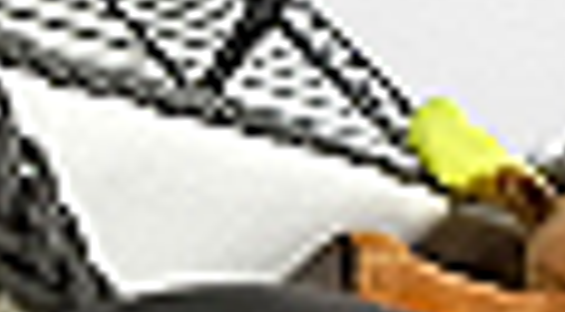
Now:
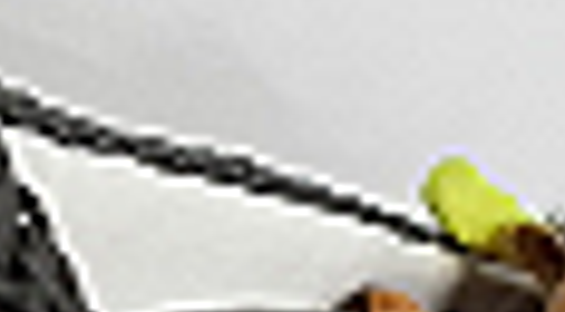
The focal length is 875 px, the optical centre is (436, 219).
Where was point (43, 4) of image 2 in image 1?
out of view
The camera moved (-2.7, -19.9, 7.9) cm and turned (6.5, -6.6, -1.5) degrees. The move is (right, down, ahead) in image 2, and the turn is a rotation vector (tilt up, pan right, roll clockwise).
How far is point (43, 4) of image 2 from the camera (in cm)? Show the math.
Same point in image 1: out of view, so can't triangulate
Depth ~ 37.2 cm
